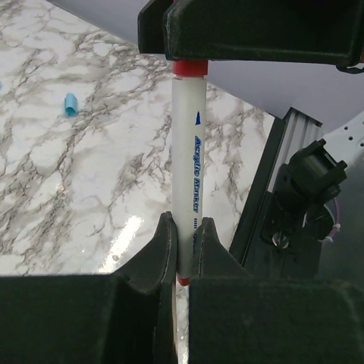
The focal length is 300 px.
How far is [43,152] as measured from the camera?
49.6 cm

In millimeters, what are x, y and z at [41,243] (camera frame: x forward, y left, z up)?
(410, 188, -83)

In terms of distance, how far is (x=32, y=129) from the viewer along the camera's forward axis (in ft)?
1.70

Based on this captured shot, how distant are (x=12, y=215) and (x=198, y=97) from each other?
0.41 m

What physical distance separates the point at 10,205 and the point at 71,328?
460 millimetres

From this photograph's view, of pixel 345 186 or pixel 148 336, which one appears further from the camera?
pixel 345 186

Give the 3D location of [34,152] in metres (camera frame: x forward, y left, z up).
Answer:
(0.491, 0.235, 0.047)

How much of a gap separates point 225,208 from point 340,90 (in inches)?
16.59

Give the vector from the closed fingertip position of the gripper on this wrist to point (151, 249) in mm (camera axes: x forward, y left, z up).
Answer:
(-50, 15, -2)

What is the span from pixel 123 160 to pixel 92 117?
0.11 meters

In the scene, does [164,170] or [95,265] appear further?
[164,170]

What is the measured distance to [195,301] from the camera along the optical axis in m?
0.03

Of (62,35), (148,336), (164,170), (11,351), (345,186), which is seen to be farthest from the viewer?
(62,35)

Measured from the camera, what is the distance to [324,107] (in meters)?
0.71

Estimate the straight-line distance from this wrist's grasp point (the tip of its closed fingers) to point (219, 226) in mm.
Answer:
355

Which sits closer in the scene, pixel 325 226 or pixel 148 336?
pixel 148 336

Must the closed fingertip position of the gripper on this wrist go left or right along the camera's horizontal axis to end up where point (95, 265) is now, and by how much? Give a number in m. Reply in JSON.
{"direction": "left", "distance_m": 0.121}

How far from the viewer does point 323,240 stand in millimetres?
529

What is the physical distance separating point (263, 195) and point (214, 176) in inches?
4.03

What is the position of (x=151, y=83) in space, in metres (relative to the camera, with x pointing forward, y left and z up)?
(0.670, 0.068, 0.219)

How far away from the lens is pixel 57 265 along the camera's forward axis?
399 millimetres

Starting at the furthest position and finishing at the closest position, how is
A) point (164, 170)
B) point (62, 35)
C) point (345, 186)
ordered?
point (62, 35)
point (345, 186)
point (164, 170)

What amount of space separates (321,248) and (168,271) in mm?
515

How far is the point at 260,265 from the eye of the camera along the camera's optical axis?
471mm

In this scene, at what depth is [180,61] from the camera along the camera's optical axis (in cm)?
9.7

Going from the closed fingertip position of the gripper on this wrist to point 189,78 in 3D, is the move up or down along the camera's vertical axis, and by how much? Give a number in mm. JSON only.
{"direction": "up", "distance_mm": 55}

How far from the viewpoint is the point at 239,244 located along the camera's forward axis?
1.593 ft
